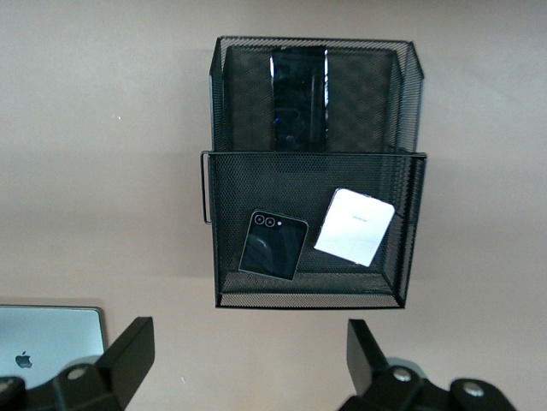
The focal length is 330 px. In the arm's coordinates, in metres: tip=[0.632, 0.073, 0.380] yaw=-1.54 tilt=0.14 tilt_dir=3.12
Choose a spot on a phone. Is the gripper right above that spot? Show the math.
Phone: at (276, 235)
Spot straight below the gripper: (267, 184)
Error right in the image: about 0.013 m
Error up in the image: about -0.038 m
Image right, in the arm's axes = (cos(yaw), sin(yaw)) = (cos(-1.54), sin(-1.54)) = (0.031, -1.000)
Image up, in the arm's axes = (-sin(yaw), cos(yaw)) = (1.000, 0.031)
Move = error right * image right + error up * image up = 0.013 * (0.031, -1.000) + (-0.038) * (1.000, 0.031) = (-0.038, -0.014) m
New position = tip + move = (0.632, 0.073) + (-0.038, -0.014) = (0.594, 0.059) m
Length of the move = sqrt((-0.038)^2 + (-0.014)^2) = 0.040 m
Lined up (within 0.02 m)? 0.040 >= 0.02, so no
